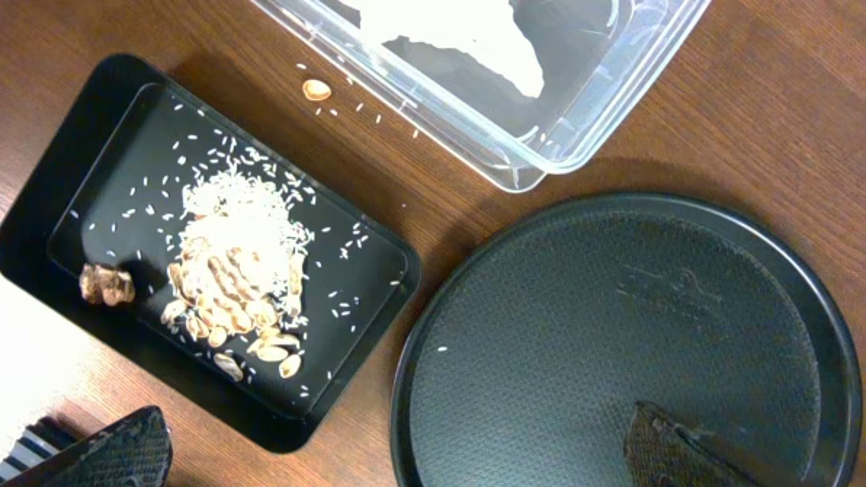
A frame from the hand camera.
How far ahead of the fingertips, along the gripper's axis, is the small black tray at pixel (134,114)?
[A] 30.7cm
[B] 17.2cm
[A] 30.7cm
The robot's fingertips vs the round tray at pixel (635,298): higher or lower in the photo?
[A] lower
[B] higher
[A] lower
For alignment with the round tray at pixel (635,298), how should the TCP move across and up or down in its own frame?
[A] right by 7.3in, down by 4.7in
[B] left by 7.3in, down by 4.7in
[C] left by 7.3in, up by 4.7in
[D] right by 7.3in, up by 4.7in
[A] right by 7.3in, down by 4.7in
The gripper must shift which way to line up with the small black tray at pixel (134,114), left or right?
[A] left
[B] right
[A] left
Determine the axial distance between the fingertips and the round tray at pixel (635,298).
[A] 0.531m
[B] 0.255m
[B] 0.255m
